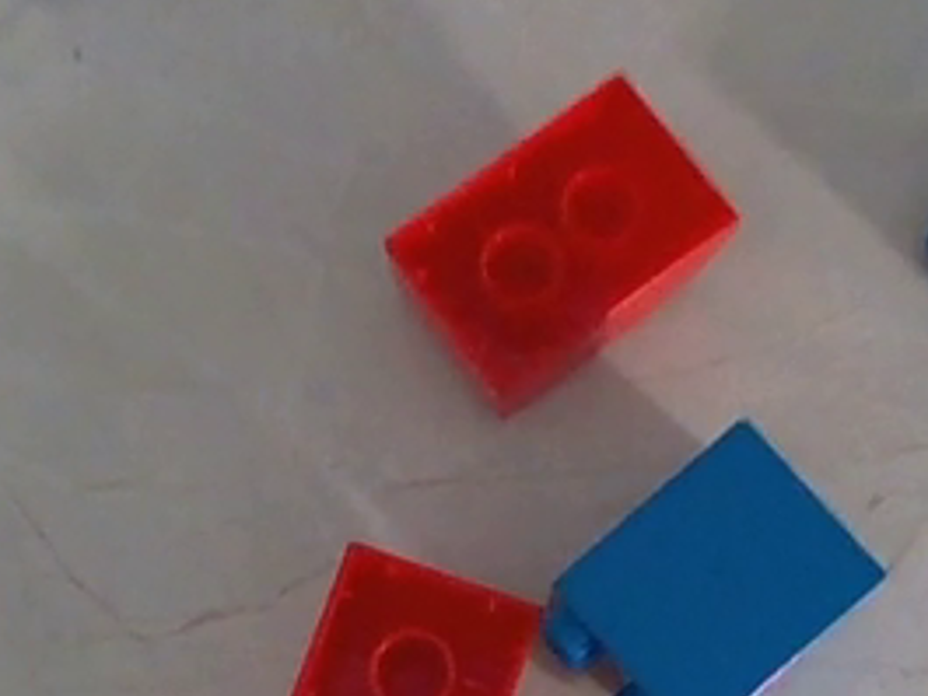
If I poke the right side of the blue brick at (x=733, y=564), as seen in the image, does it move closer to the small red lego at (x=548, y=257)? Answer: Yes
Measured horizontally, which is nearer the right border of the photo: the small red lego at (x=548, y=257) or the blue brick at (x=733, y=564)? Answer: The blue brick
